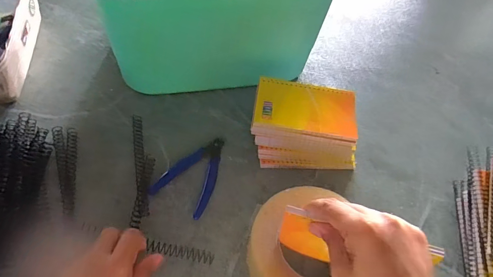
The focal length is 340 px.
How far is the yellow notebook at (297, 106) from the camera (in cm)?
44.4
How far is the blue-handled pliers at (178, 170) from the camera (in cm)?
43.7
